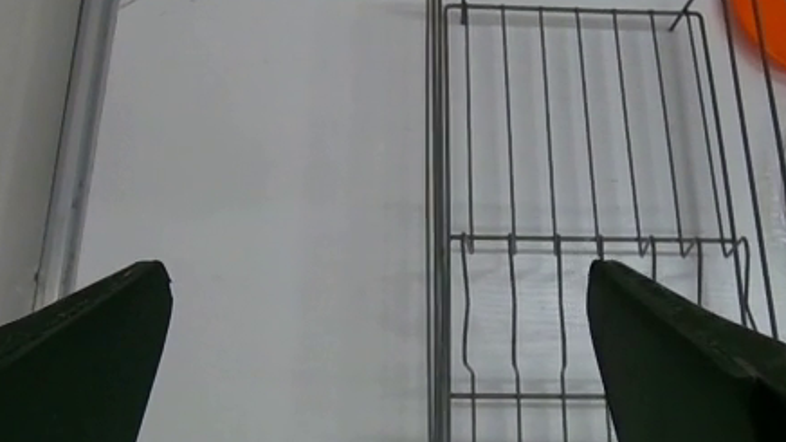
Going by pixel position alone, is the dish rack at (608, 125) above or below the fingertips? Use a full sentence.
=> The dish rack at (608, 125) appears above the fingertips in the picture.
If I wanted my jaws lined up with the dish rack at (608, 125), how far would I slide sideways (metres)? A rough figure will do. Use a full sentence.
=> The sideways correction needed to align the end effector with the dish rack is 0.17 metres to the right.
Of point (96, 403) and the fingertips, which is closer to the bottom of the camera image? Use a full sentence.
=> Point (96, 403) is nearer the bottom of the camera image than the fingertips.
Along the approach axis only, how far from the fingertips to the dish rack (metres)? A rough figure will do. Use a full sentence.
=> Projected onto the approach axis, the distance from the fingertips to the dish rack comes to 0.31 metres.
